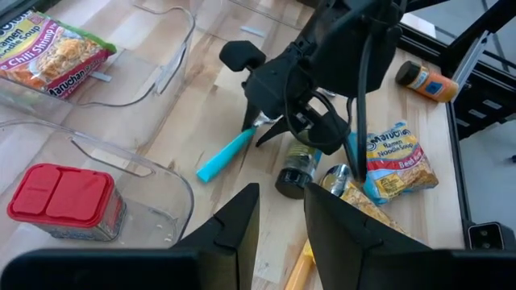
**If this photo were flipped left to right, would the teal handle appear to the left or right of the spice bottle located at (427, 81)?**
right

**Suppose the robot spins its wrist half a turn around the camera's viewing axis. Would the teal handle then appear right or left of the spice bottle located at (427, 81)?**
right

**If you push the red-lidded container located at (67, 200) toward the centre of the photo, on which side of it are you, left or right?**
left

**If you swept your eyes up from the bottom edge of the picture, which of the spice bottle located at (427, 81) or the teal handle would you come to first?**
the teal handle

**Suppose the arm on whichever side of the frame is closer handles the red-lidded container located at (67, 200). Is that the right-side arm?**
no

